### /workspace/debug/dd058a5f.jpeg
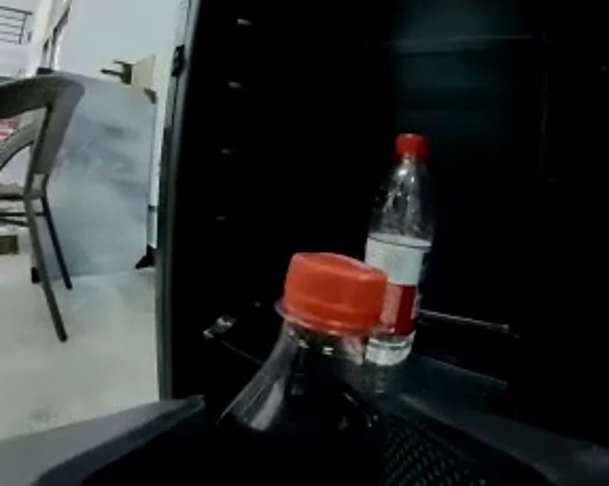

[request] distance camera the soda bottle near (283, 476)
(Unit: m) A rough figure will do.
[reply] 0.08m
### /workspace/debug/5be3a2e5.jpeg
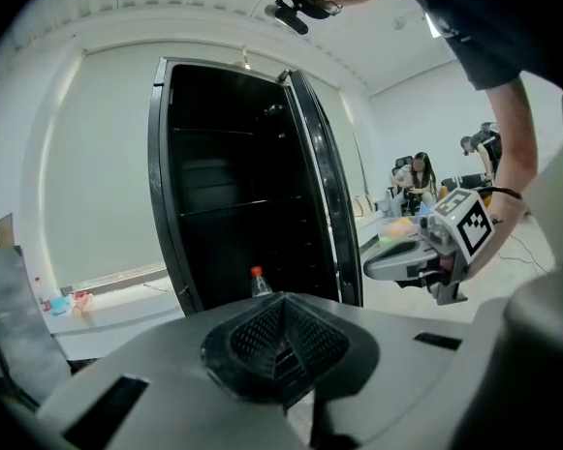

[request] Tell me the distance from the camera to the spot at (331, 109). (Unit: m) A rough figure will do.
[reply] 1.79m
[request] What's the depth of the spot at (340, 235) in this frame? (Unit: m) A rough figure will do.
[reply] 0.36m
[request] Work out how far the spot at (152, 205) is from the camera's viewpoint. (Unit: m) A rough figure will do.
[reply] 0.18m
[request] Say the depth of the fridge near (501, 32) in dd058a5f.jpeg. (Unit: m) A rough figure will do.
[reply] 0.36m
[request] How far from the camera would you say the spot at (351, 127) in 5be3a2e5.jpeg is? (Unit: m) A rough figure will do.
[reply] 2.02m
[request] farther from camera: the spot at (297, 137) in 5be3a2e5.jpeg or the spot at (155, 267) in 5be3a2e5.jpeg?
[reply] The spot at (155, 267) in 5be3a2e5.jpeg
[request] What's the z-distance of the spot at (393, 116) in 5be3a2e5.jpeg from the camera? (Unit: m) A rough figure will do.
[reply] 1.89m
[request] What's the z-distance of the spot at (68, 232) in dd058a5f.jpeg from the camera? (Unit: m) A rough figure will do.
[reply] 1.10m
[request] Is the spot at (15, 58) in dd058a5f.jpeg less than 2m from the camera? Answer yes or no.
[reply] No
